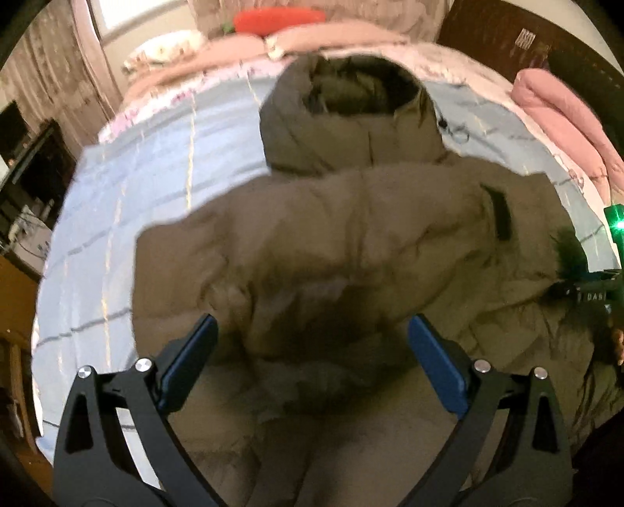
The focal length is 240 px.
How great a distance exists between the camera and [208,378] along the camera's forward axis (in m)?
0.160

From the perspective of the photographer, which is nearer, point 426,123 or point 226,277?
point 226,277

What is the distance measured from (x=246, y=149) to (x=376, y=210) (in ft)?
0.880

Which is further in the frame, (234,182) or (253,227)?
(234,182)

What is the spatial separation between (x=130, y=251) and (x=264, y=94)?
0.433 meters

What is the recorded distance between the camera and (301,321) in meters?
0.159

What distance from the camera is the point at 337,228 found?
16.7cm

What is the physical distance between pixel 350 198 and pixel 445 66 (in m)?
0.986

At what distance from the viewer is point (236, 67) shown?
66.4cm

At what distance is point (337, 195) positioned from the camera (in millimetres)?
179

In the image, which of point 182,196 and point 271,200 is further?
point 182,196

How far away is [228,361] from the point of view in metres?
0.162

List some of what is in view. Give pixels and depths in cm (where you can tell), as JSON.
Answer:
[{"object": "olive puffer coat", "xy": [351, 233], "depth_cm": 16.5}, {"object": "bed", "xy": [128, 187], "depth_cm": 33.9}, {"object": "red cushion", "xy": [280, 18]}, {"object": "light blue sheet", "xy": [128, 218], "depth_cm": 29.6}]

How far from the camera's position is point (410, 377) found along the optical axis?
162mm

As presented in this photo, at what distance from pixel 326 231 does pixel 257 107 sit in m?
0.401

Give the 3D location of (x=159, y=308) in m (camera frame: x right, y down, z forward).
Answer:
(-0.140, 0.056, 0.182)

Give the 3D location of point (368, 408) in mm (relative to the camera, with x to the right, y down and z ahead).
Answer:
(44, 125, 151)

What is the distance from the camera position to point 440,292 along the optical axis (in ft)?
0.563
